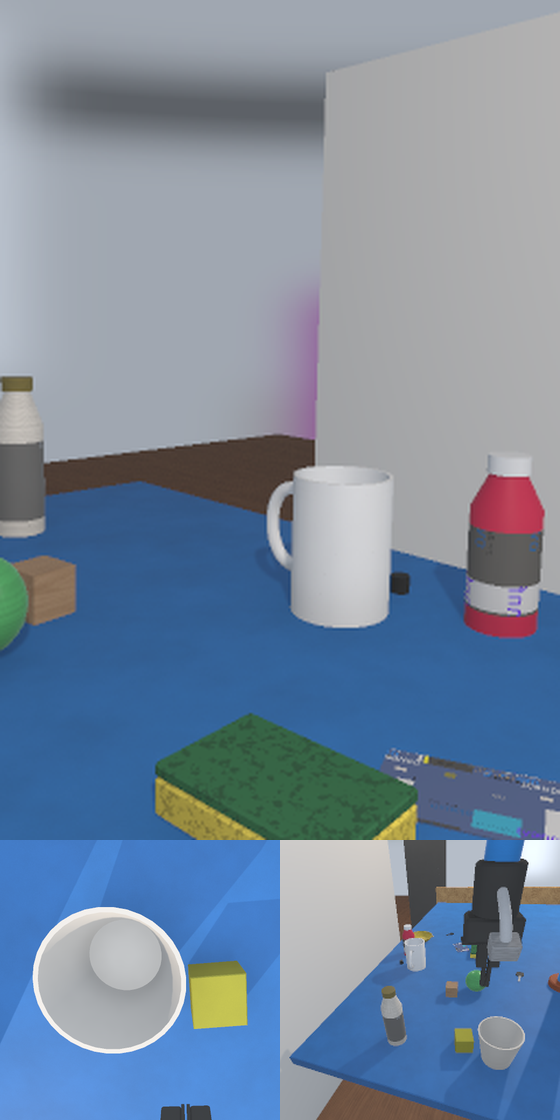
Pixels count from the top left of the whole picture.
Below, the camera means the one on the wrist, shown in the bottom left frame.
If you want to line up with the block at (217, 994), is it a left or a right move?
right
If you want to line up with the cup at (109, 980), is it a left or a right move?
left
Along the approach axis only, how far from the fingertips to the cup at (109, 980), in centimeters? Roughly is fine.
around 18 cm
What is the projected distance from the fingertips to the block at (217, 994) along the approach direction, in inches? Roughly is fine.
around 6 in
